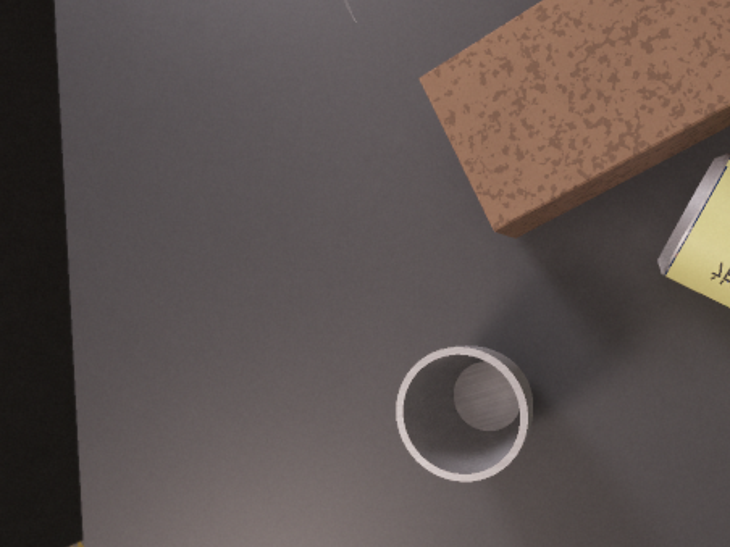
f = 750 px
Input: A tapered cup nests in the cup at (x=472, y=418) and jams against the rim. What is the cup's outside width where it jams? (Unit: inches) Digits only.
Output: 1.9
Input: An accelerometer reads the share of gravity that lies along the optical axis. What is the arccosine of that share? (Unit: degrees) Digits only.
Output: 22
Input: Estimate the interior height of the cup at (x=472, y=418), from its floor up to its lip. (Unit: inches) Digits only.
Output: 2.0
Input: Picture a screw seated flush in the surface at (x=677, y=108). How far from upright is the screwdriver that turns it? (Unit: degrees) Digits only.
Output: 0
